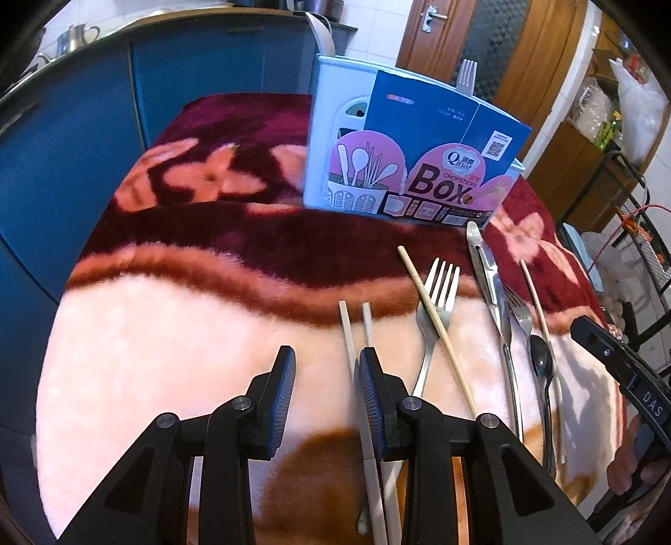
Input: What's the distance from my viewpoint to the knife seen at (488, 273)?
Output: 175 millimeters.
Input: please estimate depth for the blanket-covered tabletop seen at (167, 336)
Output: 122 millimeters.
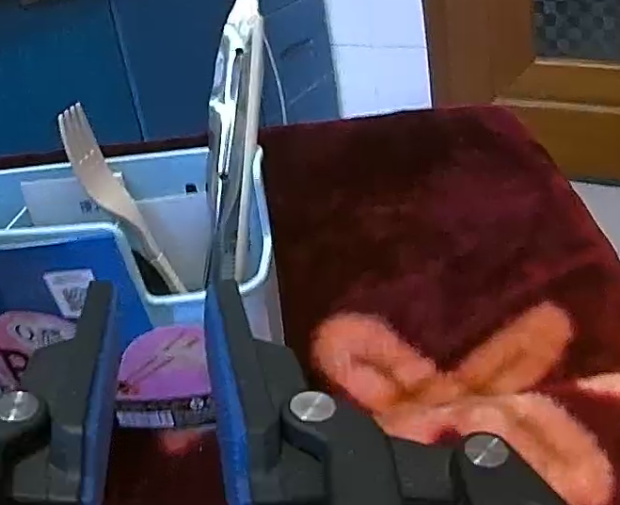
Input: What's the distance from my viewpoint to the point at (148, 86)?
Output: 1000 millimeters.
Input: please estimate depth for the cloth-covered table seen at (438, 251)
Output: 348 millimeters.
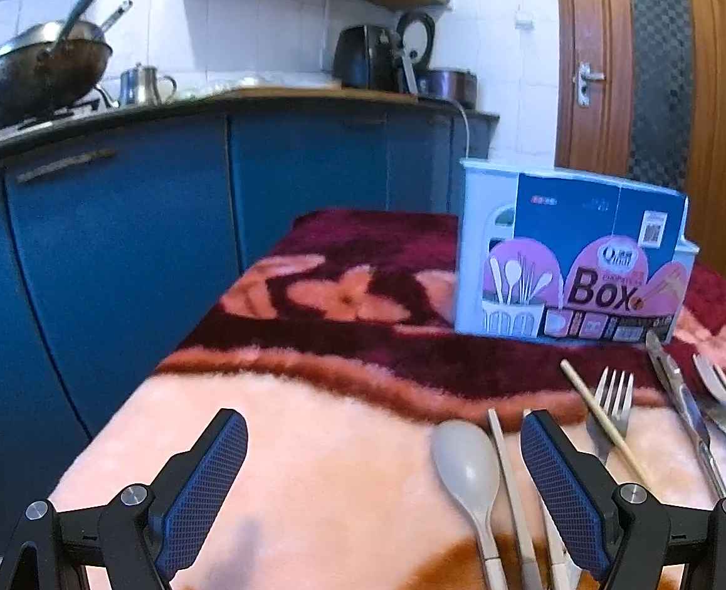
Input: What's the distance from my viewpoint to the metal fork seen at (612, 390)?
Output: 181 millimeters.
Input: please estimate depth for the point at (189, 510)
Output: 70 millimeters.
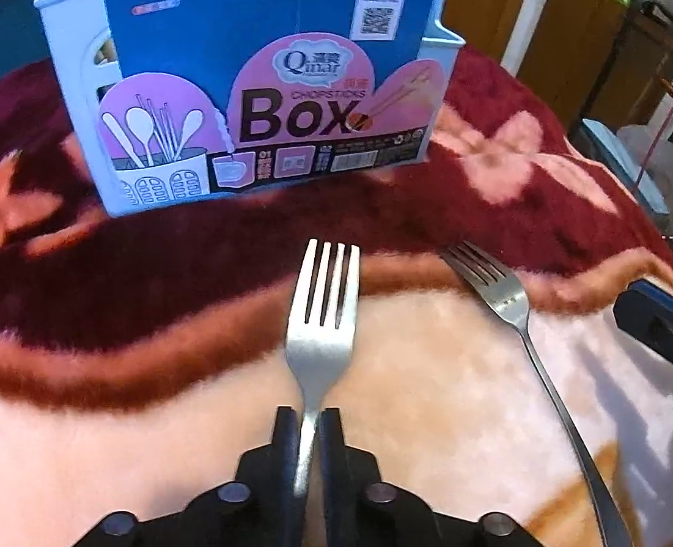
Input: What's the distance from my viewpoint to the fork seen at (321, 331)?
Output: 133 millimeters.
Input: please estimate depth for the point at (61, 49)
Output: 95 millimeters.
